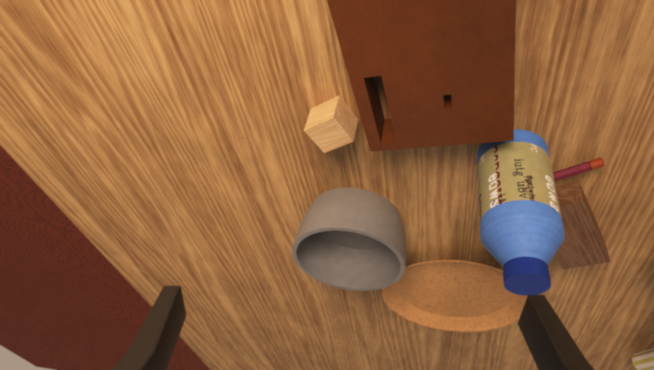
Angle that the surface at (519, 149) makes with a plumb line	0 deg
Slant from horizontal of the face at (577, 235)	0 deg
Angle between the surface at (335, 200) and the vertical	10 deg
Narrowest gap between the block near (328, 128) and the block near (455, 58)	1.2 centimeters
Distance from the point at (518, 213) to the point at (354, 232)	15.5 centimeters
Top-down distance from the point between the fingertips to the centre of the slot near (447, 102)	9.2 centimeters
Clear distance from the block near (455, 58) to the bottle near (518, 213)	1.6 centimeters
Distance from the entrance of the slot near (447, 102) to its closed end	1.1 centimeters
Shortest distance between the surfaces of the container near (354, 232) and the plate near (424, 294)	3.2 centimeters
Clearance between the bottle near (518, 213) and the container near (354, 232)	9.4 centimeters
